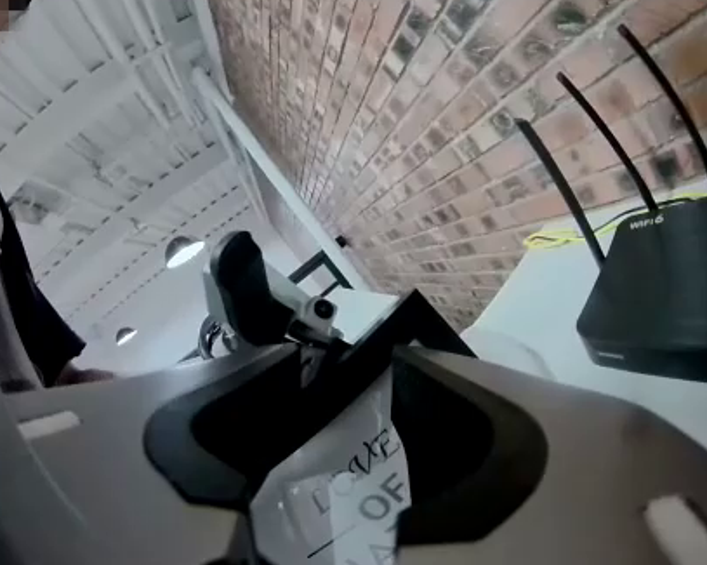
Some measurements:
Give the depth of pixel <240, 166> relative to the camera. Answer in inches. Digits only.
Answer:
122.2
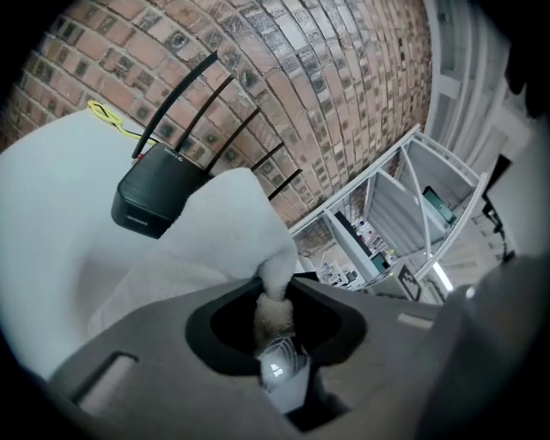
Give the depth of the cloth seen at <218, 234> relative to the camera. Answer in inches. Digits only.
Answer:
3.8
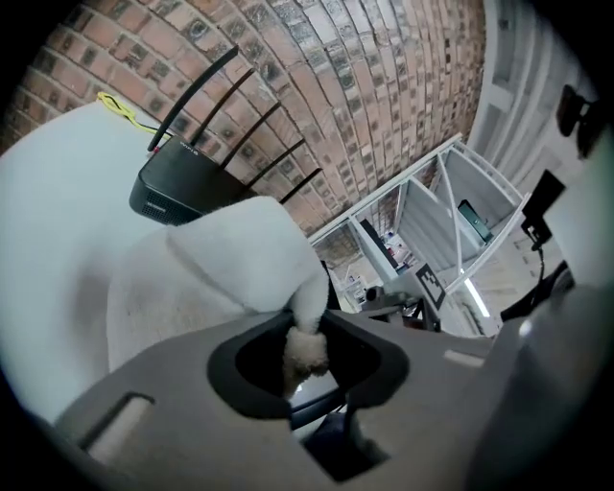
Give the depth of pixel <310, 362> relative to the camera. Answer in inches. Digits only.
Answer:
3.3
